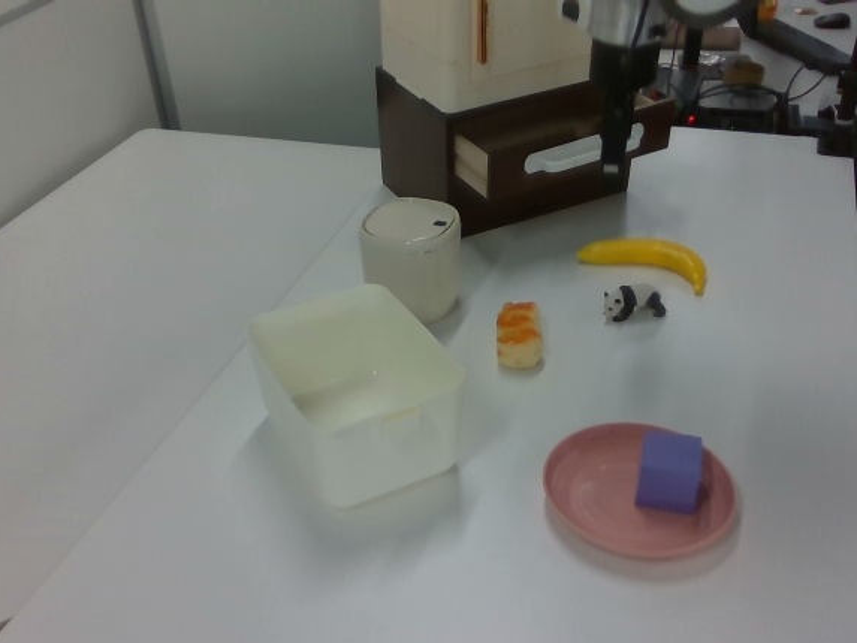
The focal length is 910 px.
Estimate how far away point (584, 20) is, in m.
1.005
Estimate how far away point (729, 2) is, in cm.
83.0
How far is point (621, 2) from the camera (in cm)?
94.8
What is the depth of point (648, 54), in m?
0.990
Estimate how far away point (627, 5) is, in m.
0.947
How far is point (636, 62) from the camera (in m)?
0.991
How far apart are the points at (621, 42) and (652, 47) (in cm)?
4.6
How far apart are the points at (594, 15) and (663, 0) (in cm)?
12.8
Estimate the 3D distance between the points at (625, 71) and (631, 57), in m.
0.016
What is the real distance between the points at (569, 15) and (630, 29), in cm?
9.5
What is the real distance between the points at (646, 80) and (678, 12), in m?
0.154
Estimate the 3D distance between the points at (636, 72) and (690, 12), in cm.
15.3
